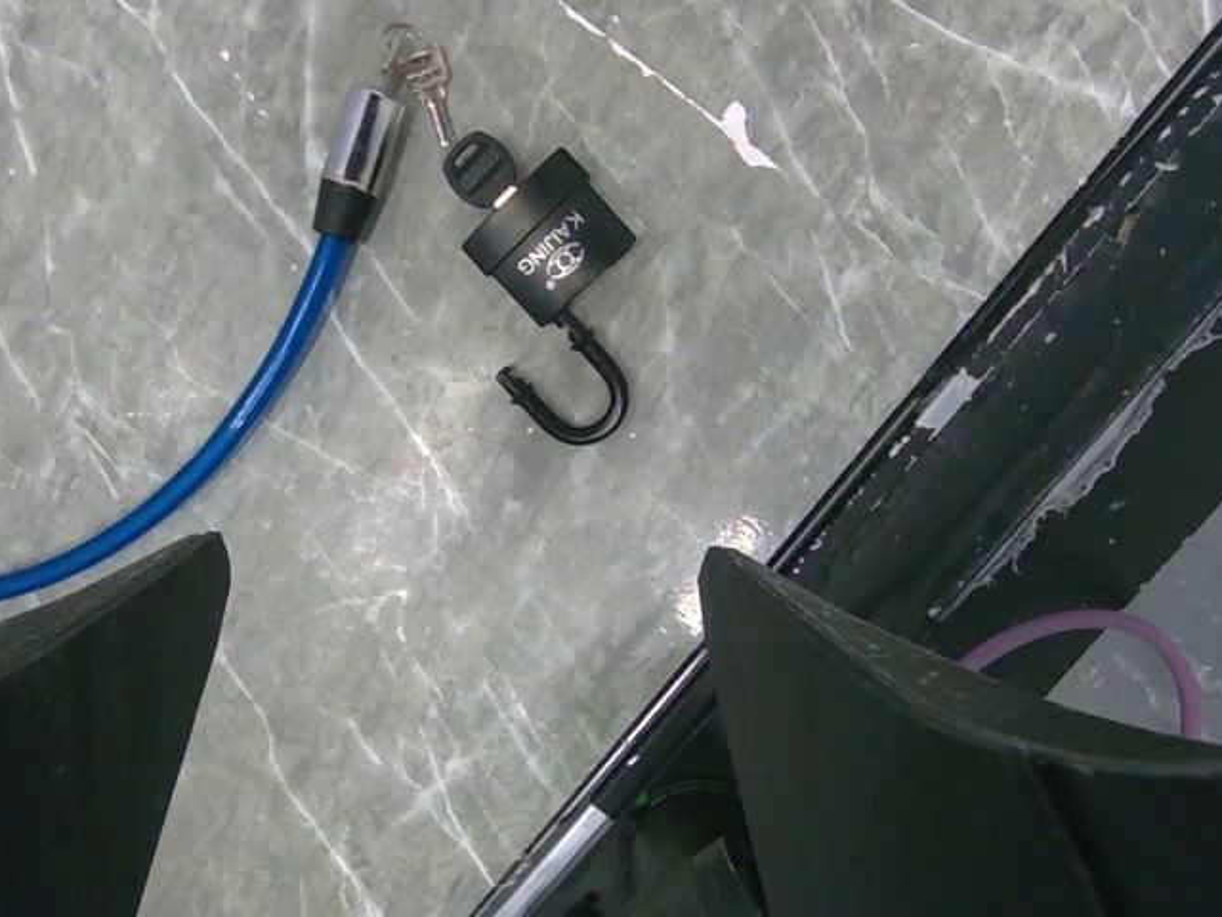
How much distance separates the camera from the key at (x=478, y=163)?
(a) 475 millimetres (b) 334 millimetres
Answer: (b)
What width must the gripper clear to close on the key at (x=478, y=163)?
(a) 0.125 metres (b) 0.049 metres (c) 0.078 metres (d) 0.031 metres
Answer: (d)
